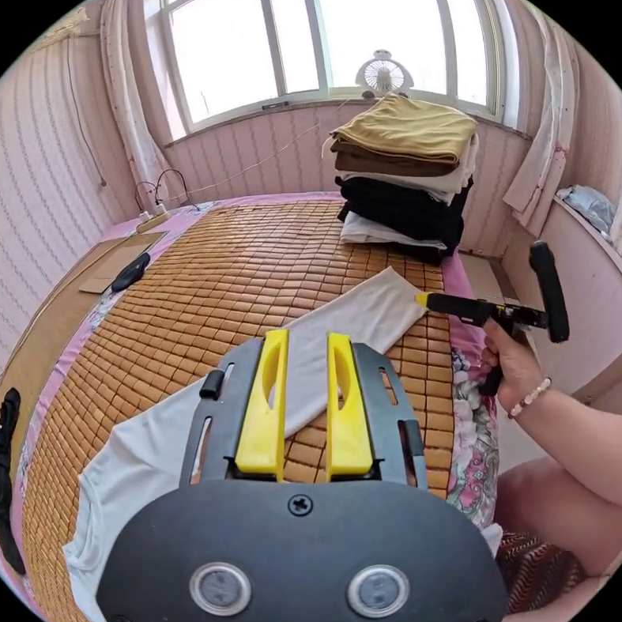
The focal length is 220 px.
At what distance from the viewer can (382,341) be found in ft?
1.21

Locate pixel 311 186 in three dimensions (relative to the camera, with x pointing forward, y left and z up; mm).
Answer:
(1440, -8, 880)

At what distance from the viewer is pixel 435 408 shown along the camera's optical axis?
28.5cm

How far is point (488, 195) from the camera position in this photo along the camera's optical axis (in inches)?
44.02

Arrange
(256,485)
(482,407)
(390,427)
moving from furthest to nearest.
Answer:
1. (482,407)
2. (390,427)
3. (256,485)

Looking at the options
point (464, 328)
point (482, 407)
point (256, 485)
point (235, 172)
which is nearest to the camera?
point (256, 485)

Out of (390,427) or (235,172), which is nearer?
(390,427)

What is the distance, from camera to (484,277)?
51.54 inches

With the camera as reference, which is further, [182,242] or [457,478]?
[182,242]

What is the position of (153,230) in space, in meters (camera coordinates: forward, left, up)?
(0.960, 0.821, 0.441)

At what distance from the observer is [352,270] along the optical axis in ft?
1.68

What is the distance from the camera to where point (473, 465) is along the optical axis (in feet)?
0.72

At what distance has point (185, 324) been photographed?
457 millimetres

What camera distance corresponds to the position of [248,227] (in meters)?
0.74

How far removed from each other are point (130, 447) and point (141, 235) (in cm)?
113.0

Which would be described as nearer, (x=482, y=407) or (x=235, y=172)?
(x=482, y=407)

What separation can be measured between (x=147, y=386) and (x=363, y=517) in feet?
1.55

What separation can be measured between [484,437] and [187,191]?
234.0 centimetres

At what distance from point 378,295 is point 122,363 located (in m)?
0.60

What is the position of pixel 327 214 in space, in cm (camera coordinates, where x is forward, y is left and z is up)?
(73.2, -5.8, 33.3)

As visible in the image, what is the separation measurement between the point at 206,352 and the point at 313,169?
4.676 feet

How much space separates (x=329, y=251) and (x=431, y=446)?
0.49 metres

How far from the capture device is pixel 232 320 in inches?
17.64
